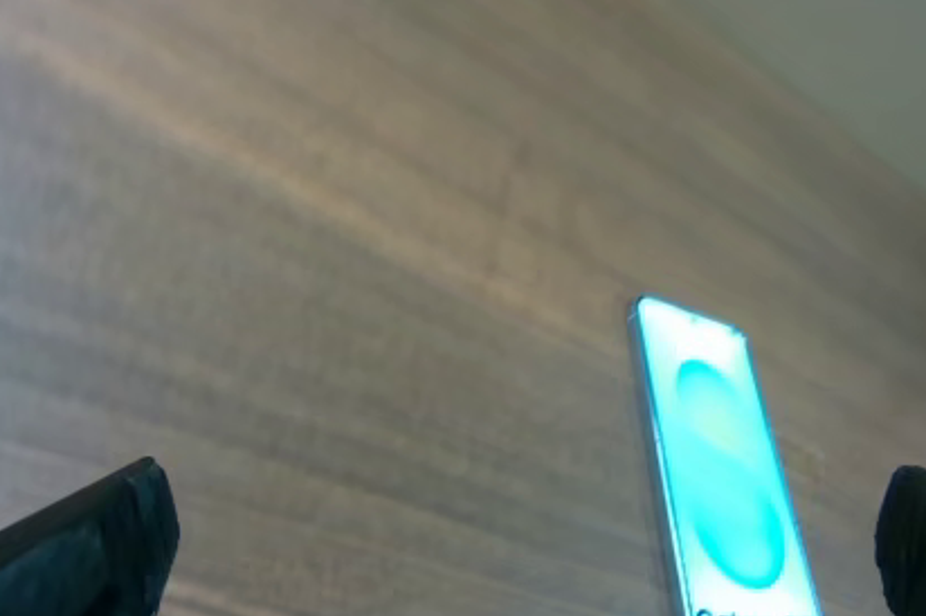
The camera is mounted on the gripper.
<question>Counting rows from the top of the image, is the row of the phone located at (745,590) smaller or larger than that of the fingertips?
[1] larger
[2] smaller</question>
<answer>[1]</answer>
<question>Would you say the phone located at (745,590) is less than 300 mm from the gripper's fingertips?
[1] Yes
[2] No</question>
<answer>[1]</answer>
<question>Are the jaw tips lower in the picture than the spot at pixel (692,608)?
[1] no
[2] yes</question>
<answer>[1]</answer>
